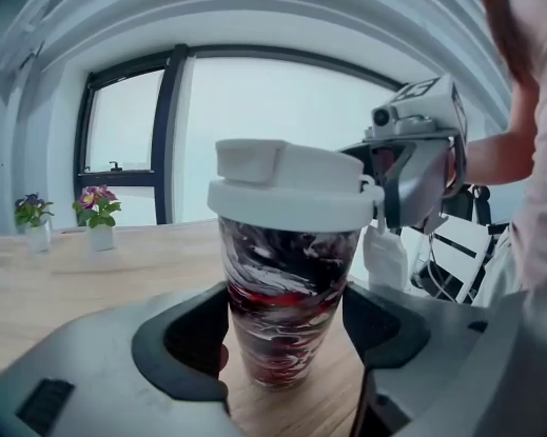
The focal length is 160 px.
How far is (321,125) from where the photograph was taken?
900 mm

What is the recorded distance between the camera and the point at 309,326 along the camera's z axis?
88 mm

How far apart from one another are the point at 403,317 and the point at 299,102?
112.3 cm

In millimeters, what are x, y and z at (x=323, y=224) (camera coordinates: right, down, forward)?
(20, 3, 64)

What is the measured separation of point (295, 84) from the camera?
81.9 centimetres

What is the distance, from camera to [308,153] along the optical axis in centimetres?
6.0

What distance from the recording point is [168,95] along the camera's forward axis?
71.0 cm

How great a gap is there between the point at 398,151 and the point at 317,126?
3.162 feet

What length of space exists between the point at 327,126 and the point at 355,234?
3.509 feet

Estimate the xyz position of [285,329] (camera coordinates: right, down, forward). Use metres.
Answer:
(0.006, 0.068, 0.087)

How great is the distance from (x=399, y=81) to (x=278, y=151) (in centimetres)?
155.6

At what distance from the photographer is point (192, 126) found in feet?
2.821

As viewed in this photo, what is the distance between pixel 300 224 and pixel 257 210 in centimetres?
1.9

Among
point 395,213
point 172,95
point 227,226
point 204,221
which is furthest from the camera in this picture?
point 172,95

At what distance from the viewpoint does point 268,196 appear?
6.3cm

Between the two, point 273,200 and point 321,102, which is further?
point 321,102

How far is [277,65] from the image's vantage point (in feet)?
2.544

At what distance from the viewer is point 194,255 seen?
1.111 feet

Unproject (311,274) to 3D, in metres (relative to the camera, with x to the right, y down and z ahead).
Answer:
(0.018, 0.027, 0.074)

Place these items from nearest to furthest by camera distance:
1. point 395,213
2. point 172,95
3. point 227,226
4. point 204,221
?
1. point 395,213
2. point 227,226
3. point 204,221
4. point 172,95

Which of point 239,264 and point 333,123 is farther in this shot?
point 333,123

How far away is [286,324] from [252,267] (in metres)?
0.044

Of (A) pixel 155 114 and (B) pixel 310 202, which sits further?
(A) pixel 155 114
